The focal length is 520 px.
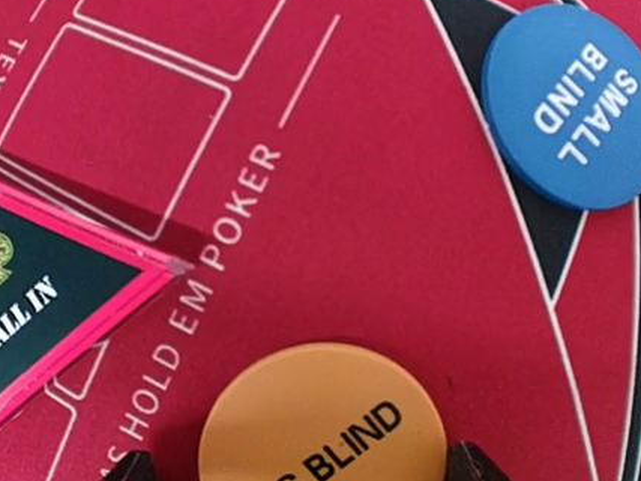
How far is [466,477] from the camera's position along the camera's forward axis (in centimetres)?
8.3

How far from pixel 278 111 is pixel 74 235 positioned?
0.048 metres

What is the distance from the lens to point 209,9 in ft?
0.345

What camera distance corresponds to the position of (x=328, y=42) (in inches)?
4.14

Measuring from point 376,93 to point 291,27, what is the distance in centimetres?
2.3

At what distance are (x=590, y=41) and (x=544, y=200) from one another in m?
0.041

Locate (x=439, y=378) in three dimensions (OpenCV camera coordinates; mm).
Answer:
(24, 27, 100)

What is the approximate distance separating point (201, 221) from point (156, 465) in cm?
5.1

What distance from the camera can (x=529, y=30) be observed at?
0.343 ft

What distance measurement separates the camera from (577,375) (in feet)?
0.330

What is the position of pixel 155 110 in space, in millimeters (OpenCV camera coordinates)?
(-35, -27, 103)

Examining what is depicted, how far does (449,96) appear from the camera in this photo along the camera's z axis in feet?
0.344

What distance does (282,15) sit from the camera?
0.346 feet

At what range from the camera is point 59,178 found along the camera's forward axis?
10.1 cm

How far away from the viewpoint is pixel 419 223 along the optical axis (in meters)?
0.102

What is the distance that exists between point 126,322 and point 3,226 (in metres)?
0.034

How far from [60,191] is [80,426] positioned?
0.164 feet

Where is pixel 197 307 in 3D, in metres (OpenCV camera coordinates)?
(-0.024, 0.013, 0.099)
